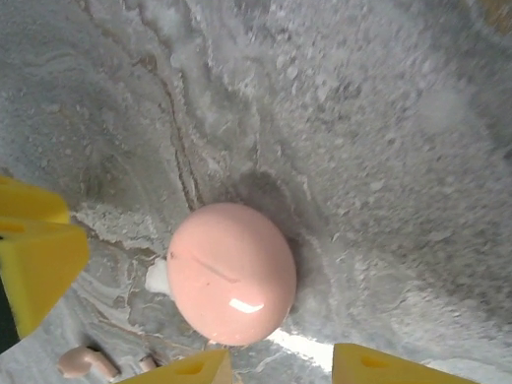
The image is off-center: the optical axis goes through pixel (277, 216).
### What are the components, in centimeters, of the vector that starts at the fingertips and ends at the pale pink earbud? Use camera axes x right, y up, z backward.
-9.9, -3.7, -10.0

